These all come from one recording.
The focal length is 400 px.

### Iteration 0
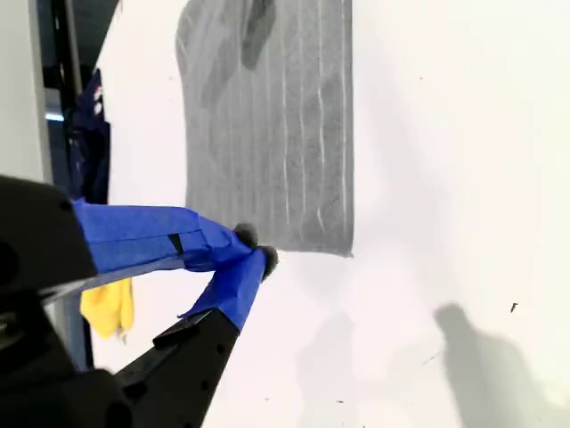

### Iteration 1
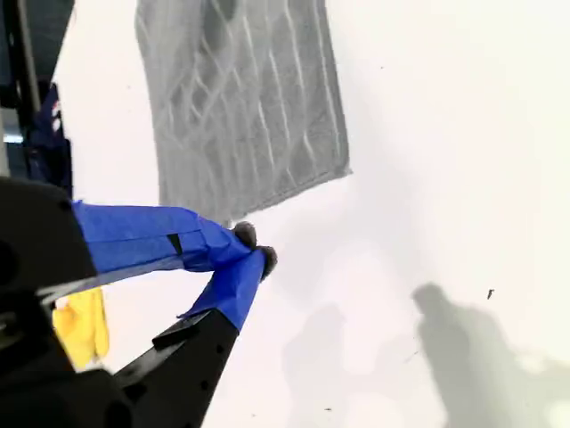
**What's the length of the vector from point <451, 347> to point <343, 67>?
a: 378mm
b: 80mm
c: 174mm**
c

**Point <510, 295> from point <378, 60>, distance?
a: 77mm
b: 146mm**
b

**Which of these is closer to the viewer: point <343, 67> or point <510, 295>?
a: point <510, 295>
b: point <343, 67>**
a

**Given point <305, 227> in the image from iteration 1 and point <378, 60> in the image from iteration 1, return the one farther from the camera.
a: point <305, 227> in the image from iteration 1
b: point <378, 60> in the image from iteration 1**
a

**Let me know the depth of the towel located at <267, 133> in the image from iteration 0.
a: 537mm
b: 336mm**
b

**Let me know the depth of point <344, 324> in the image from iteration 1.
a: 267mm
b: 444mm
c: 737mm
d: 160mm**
a

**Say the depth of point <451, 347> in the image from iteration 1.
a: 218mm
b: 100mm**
a

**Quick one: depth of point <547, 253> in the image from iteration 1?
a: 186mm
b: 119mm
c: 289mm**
a

